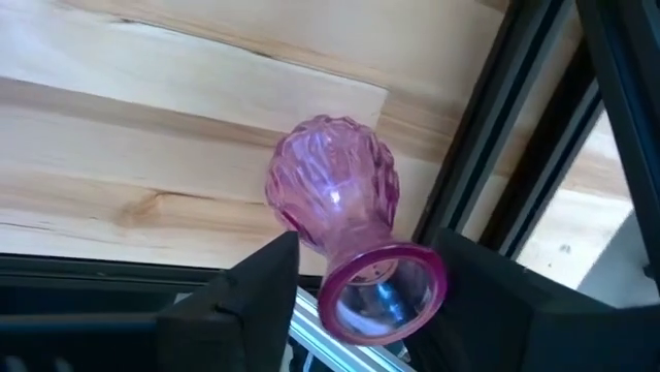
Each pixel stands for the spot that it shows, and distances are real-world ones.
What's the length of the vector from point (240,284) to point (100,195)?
14.9 cm

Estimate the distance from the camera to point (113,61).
14.8 cm

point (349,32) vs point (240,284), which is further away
point (349,32)

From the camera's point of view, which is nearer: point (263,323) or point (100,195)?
point (263,323)

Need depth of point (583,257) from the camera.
27.7 cm

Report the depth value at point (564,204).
24.3 cm

